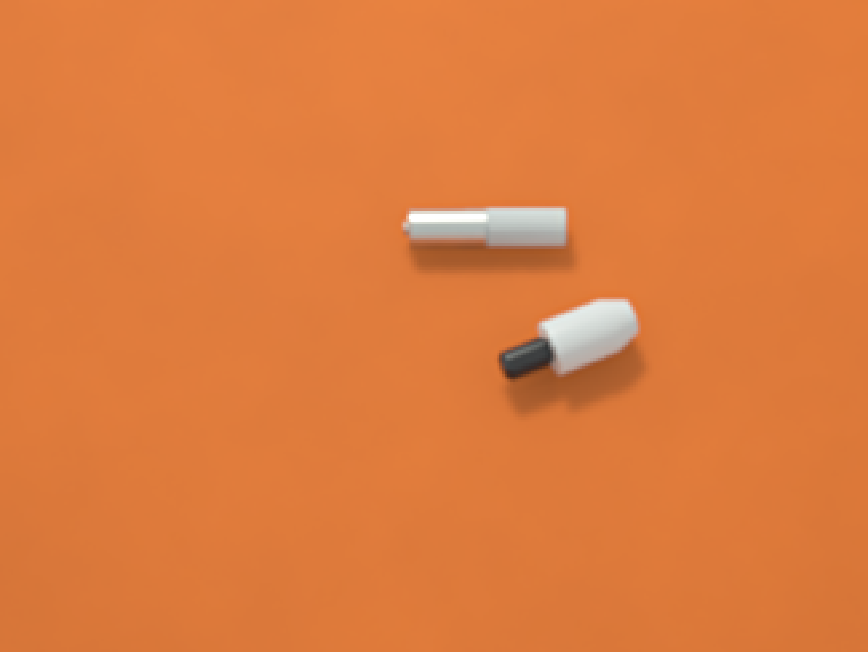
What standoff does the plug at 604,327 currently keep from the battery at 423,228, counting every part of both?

0.9in

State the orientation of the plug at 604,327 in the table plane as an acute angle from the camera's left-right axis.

23 deg

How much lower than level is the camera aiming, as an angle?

64 deg

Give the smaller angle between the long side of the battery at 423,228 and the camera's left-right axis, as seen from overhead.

1 deg

